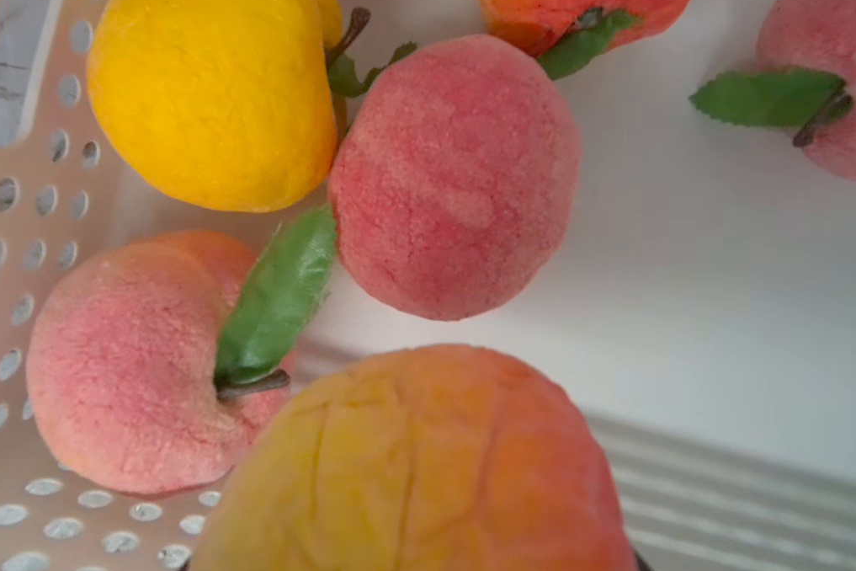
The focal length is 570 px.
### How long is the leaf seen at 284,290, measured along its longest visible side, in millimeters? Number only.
50

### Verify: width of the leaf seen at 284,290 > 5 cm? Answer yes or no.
no

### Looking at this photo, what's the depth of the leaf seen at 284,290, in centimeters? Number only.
14.3

